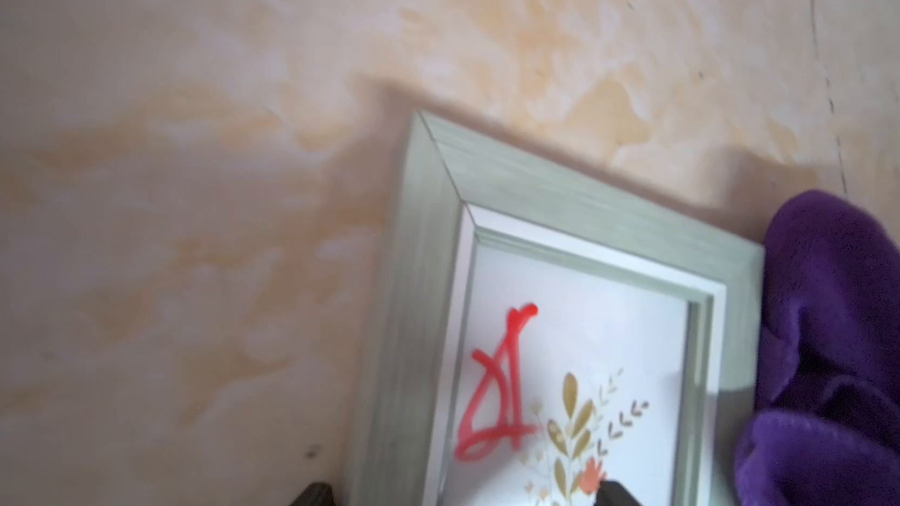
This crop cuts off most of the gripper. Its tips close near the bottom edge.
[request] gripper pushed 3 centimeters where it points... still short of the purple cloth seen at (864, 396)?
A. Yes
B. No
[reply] A.
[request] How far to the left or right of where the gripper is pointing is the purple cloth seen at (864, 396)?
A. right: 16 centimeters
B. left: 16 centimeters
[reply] A.
